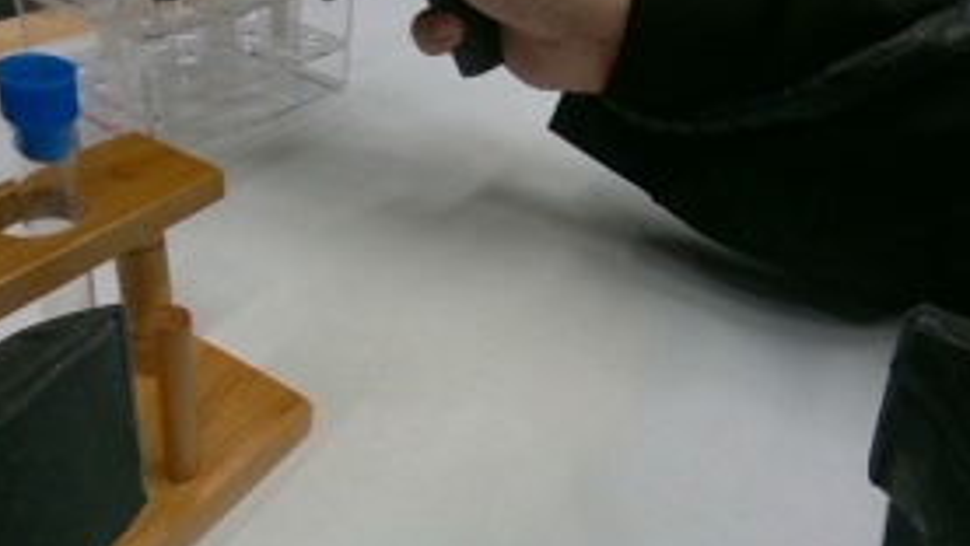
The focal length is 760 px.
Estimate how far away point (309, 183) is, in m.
0.377
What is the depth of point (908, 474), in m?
0.082
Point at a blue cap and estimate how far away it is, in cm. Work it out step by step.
Location: (33, 75)
Edges: (33, 55), (44, 160)
Apparent size = sqrt((44 - 33)^2 + (160 - 55)^2) = 106 px
Actual size: about 2.2 cm
Depth = focal length * actual size / apparent size = 760 * 2.2 / 106 = 15.8 cm
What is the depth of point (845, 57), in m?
0.277
